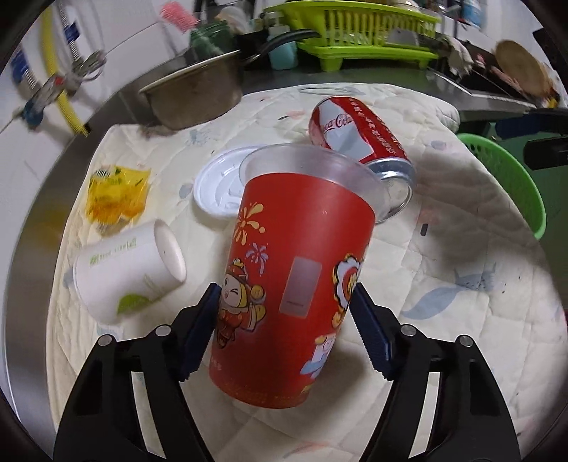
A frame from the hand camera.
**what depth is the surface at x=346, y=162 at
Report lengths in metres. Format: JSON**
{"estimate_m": 0.091}

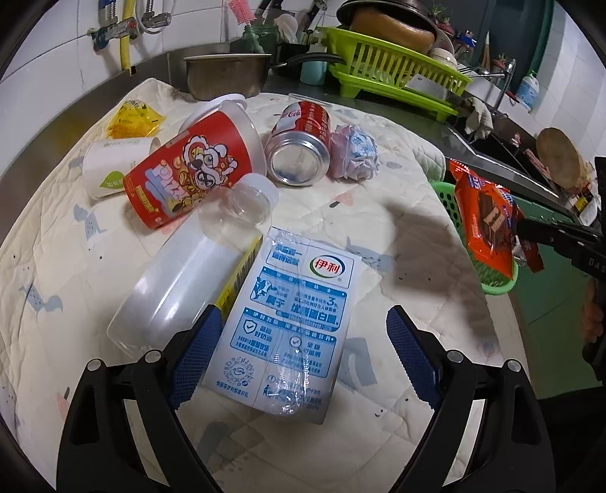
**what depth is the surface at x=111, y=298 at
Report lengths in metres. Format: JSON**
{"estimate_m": 0.139}

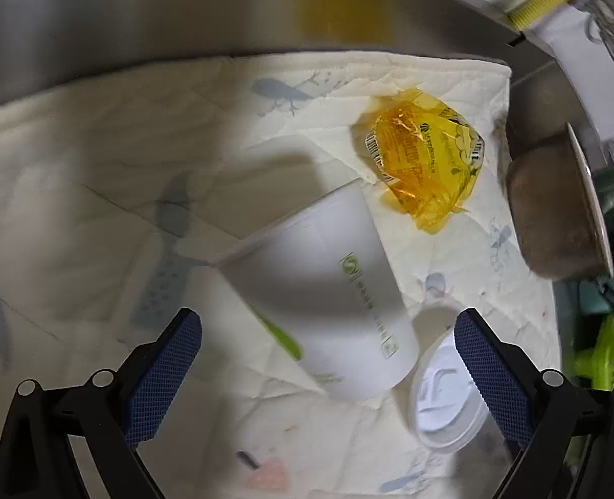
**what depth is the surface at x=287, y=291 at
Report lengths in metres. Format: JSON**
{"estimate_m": 0.109}

